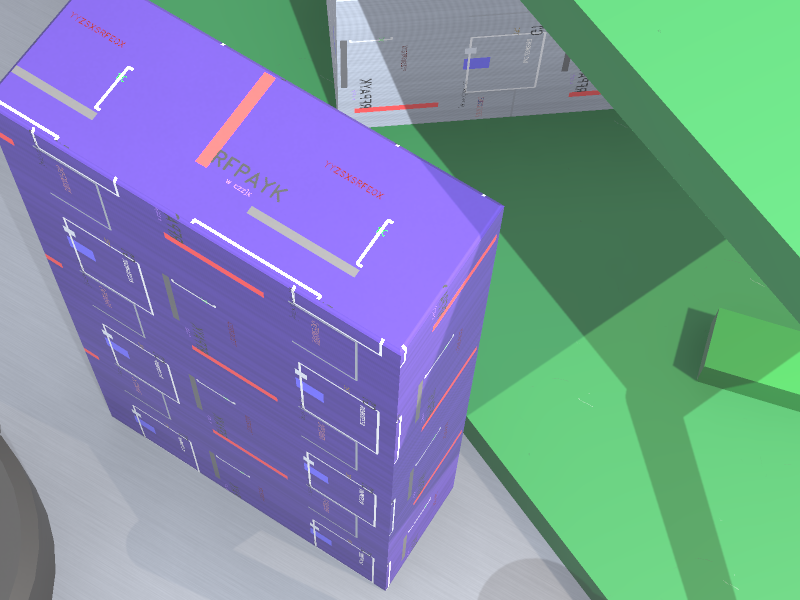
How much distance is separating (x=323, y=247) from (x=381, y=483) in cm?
9.0

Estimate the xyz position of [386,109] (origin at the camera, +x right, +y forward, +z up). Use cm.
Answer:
(-0.4, 51.4, 5.8)

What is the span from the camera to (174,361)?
40.7 centimetres

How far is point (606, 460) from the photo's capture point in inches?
19.05

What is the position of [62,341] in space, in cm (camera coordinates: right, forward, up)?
(-10.2, 51.1, -1.3)

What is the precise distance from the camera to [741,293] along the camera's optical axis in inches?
19.89

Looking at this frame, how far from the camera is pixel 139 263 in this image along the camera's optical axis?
357mm

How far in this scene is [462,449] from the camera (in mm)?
501

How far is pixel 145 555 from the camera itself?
48.6cm

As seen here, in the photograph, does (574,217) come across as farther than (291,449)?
Yes

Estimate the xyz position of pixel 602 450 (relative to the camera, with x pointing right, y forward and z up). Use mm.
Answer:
(58, 485, -43)

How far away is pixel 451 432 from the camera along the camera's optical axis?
0.427 meters

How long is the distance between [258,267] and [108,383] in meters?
0.164

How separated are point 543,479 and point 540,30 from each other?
128 millimetres

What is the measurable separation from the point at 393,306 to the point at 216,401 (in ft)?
0.374

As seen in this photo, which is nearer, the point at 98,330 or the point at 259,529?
the point at 98,330

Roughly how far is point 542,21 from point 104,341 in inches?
7.10

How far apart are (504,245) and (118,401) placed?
4.88 inches

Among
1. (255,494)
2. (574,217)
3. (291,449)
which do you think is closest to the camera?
(291,449)

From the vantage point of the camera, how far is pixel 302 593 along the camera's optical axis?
0.483 m

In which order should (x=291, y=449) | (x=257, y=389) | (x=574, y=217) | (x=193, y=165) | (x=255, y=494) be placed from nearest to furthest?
(x=193, y=165) < (x=257, y=389) < (x=291, y=449) < (x=255, y=494) < (x=574, y=217)

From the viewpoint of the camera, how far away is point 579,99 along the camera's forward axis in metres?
0.520

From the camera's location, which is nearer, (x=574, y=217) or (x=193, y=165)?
(x=193, y=165)
